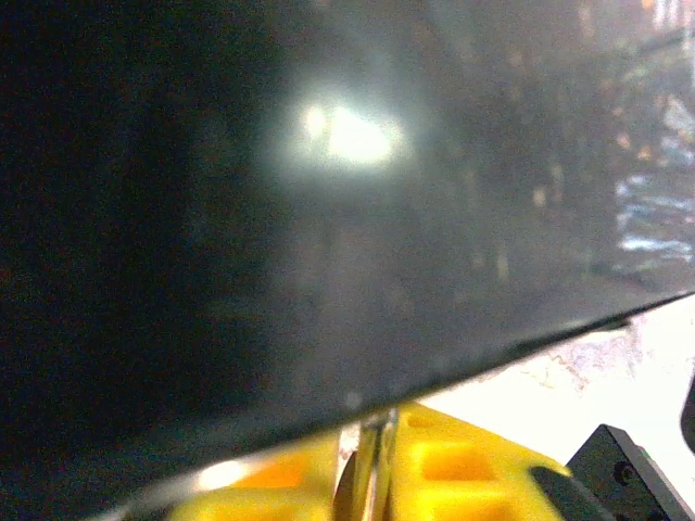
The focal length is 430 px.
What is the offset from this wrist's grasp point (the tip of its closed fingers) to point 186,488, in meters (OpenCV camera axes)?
(-0.024, -0.004, -0.035)

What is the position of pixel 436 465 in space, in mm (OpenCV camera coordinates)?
(14, 34, 70)

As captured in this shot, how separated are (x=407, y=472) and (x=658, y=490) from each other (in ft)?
0.35

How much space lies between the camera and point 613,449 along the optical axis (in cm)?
13.3

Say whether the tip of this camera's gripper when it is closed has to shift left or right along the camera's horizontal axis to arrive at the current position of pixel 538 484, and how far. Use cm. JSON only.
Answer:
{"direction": "right", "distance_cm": 2.4}

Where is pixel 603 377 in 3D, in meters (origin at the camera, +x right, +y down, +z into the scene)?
(0.163, 0.075, 0.274)

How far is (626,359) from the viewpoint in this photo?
302 mm

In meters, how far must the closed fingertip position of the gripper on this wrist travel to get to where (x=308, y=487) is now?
0.04

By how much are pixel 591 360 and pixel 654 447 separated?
19.5 centimetres

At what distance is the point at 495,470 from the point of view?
0.201 ft

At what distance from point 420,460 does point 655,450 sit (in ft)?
1.40

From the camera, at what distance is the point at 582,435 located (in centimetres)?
25.8

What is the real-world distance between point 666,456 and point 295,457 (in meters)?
0.48

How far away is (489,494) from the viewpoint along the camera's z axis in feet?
0.18

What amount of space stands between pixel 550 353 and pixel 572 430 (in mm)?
66

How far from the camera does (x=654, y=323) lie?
343 mm

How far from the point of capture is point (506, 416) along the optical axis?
0.640 ft

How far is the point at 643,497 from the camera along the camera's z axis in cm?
12.1

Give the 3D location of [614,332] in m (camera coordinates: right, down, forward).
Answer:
(0.174, 0.048, 0.281)

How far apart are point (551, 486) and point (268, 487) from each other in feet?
0.12

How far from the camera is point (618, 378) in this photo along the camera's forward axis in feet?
0.96
